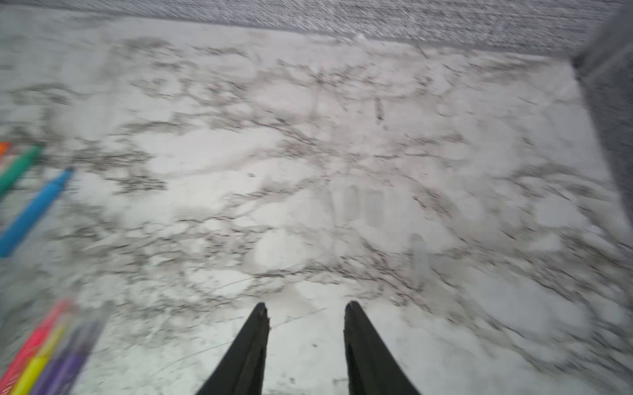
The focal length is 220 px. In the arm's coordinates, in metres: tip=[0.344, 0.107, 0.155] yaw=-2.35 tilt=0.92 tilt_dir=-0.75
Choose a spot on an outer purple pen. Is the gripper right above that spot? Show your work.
Outer purple pen: pixel (71, 362)
Where the gripper would land: (314, 311)
Gap right in the image ≈ -0.231 m
Gap up in the image ≈ -0.042 m
Image right, in the arm's axes = (cos(yaw), sin(yaw)) = (cos(-2.35), sin(-2.35)) = (-0.703, -0.711)
Image up, in the arm's axes = (-sin(yaw), cos(yaw)) = (0.711, -0.703)
Move = gap right * image right + gap up * image up = -0.231 * (-0.703, -0.711) + (-0.042) * (0.711, -0.703) = (0.133, 0.194) m
Target = tip + move = (0.344, 0.107) + (0.133, 0.194) = (0.477, 0.301) m
Length of the move = sqrt(0.133^2 + 0.194^2) = 0.235 m
Lined up (within 0.02 m)? 0.235 >= 0.02, so no
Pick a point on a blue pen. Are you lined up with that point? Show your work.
Blue pen: pixel (51, 188)
Where the gripper would land: (314, 311)
Gap right in the image ≈ -0.336 m
Gap up in the image ≈ 0.129 m
Image right, in the arm's axes = (cos(yaw), sin(yaw)) = (cos(-2.35), sin(-2.35)) = (-0.703, -0.711)
Image up, in the arm's axes = (-sin(yaw), cos(yaw)) = (0.711, -0.703)
Move = gap right * image right + gap up * image up = -0.336 * (-0.703, -0.711) + 0.129 * (0.711, -0.703) = (0.328, 0.148) m
Target = tip + move = (0.344, 0.107) + (0.328, 0.148) = (0.672, 0.255) m
Length of the move = sqrt(0.328^2 + 0.148^2) = 0.360 m
Lined up (within 0.02 m)? 0.360 >= 0.02, so no
